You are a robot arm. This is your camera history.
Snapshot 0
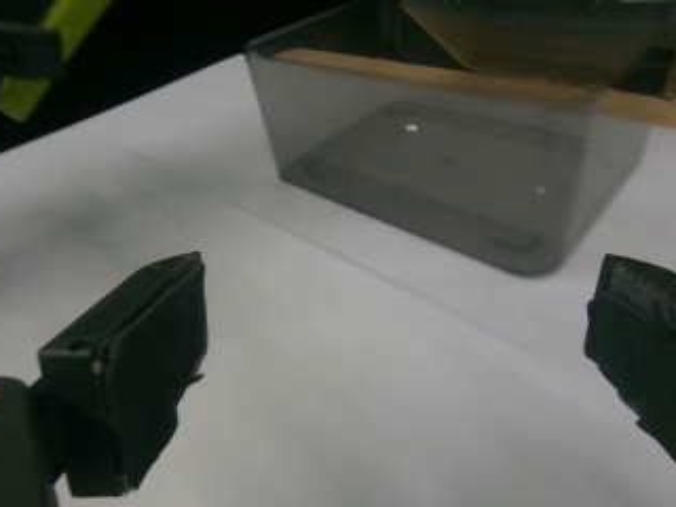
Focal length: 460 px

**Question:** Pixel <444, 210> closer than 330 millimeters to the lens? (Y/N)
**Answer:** Y

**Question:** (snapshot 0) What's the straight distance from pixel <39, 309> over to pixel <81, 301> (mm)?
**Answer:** 27 millimeters

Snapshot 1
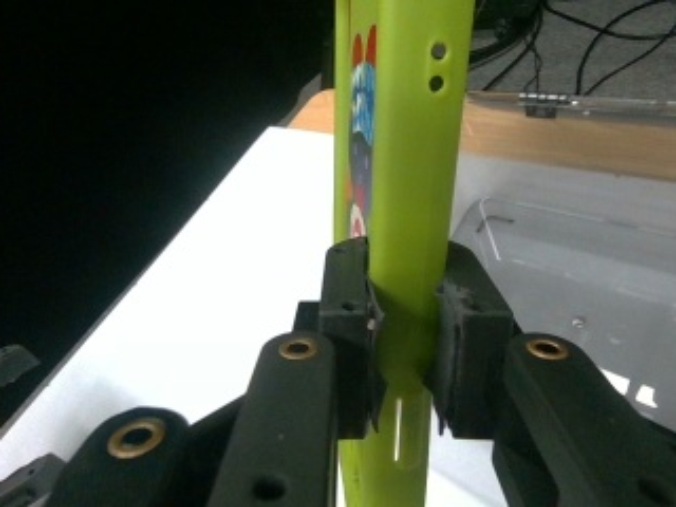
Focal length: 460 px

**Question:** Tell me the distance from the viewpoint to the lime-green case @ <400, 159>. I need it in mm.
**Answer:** 75 millimeters

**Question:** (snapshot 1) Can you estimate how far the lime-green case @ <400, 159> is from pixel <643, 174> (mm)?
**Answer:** 347 millimeters

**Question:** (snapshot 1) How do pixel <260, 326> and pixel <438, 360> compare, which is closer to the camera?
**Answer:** Pixel <438, 360>

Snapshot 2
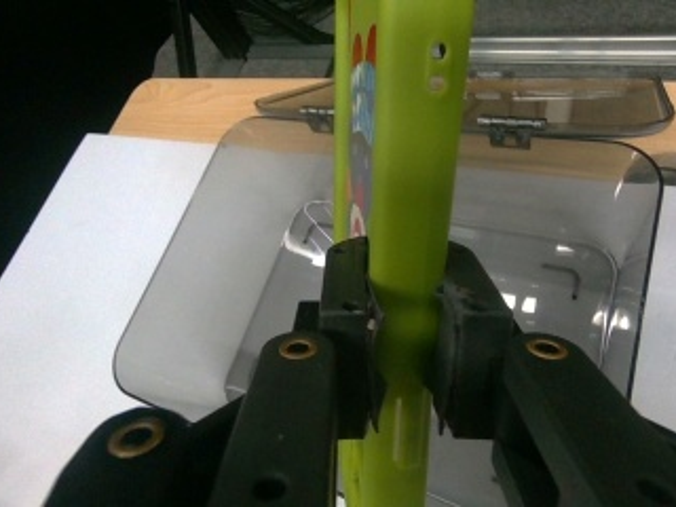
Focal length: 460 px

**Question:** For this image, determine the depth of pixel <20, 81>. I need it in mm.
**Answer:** 984 millimeters

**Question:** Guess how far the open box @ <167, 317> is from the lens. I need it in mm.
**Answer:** 267 millimeters

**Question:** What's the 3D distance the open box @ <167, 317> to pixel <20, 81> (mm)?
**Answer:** 1003 millimeters

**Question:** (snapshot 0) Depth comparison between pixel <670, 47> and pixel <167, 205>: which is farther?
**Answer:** Pixel <167, 205>

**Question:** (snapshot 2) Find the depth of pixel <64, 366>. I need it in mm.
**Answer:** 387 millimeters

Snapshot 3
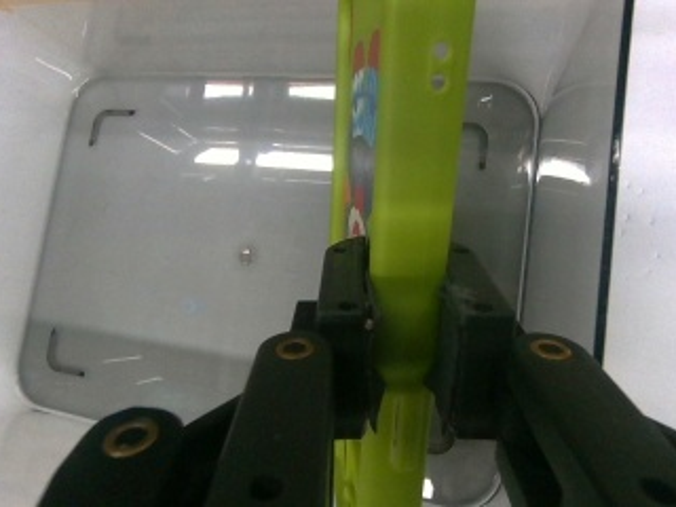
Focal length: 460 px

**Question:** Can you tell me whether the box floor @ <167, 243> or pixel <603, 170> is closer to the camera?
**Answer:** Pixel <603, 170>

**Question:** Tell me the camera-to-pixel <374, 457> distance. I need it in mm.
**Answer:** 91 millimeters

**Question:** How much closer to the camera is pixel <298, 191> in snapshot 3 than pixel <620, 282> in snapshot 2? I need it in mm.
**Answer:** 55 millimeters

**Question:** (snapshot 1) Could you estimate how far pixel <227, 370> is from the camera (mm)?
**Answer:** 384 millimeters

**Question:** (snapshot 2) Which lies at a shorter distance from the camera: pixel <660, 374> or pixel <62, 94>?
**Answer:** Pixel <660, 374>

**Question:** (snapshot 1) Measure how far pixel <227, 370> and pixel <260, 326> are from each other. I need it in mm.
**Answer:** 45 millimeters

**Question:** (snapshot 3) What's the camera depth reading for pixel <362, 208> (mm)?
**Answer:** 96 millimeters

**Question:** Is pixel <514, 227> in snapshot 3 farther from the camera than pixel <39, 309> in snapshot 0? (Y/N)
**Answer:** N

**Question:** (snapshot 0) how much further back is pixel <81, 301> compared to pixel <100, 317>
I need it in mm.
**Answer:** 220 millimeters

